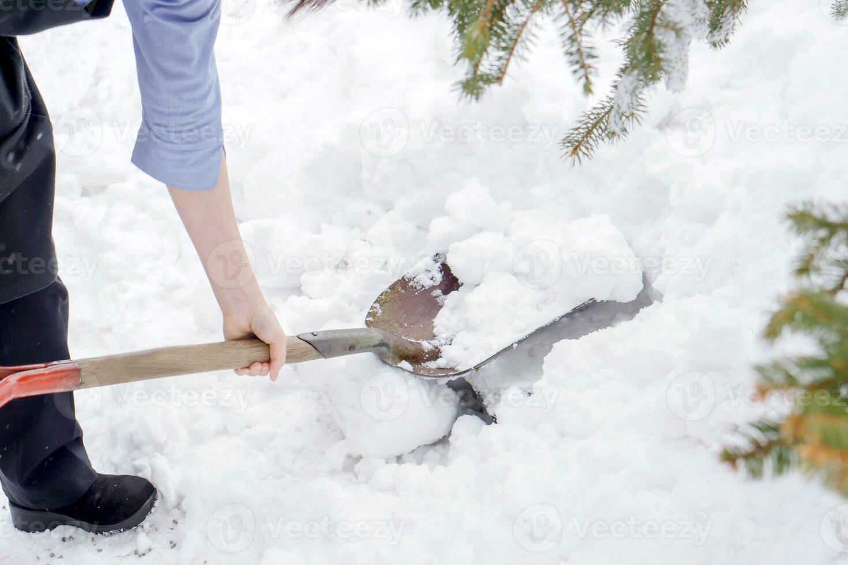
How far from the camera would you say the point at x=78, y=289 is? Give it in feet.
approximately 5 ft
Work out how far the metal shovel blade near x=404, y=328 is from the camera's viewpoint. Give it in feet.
approximately 5 ft
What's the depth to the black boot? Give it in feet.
approximately 4 ft
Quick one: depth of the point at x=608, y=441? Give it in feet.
approximately 4 ft
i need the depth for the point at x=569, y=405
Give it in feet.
approximately 4 ft
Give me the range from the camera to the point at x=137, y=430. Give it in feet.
approximately 4 ft
